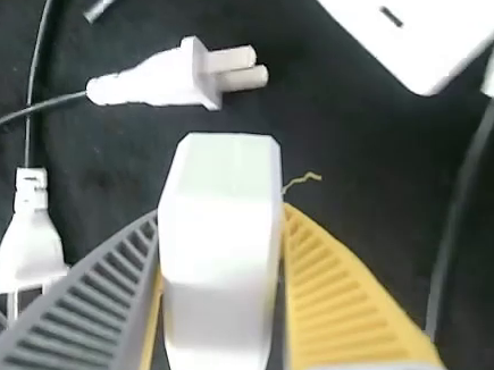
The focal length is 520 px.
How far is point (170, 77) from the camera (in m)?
0.14
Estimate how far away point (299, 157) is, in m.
0.15
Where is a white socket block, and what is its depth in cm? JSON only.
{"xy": [219, 211], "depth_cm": 10.2}
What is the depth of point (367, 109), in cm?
14.8
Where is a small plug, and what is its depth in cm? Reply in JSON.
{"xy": [30, 265], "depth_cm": 16.6}
